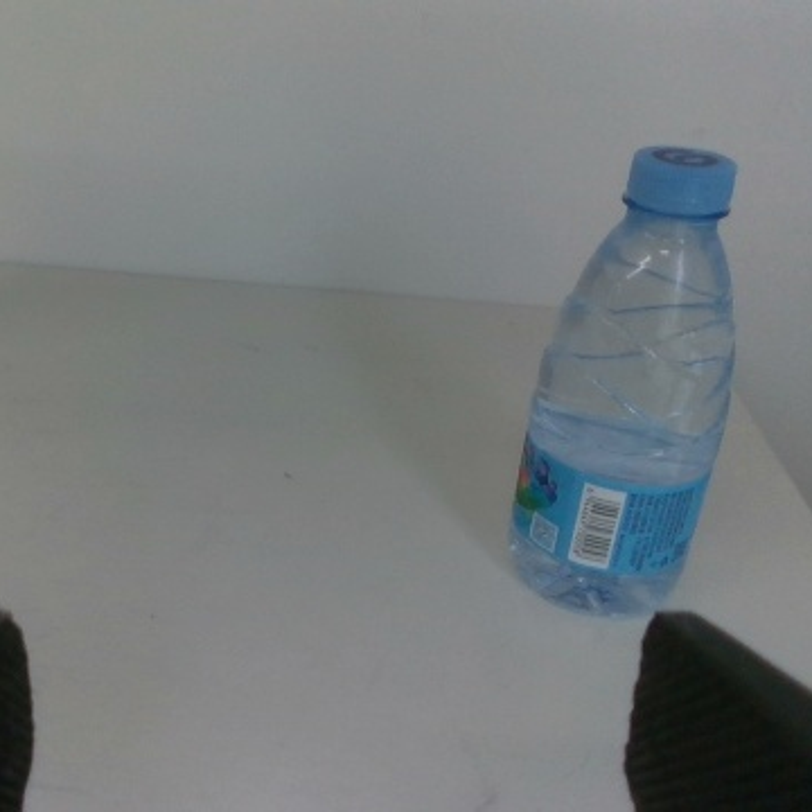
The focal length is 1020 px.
Sliding the blue cap at pixel [682, 179] straight sideways out of the frame, which way is the shorter trip, right or left? right
Zoomed in at the top of this image and scrolling down, which of the bottle at pixel [632, 391] or the blue cap at pixel [682, 179] comes into view first? the blue cap
With the least rotation, the arm should get the bottle at pixel [632, 391] off the edge of the image. Should the camera yaw left or right? left
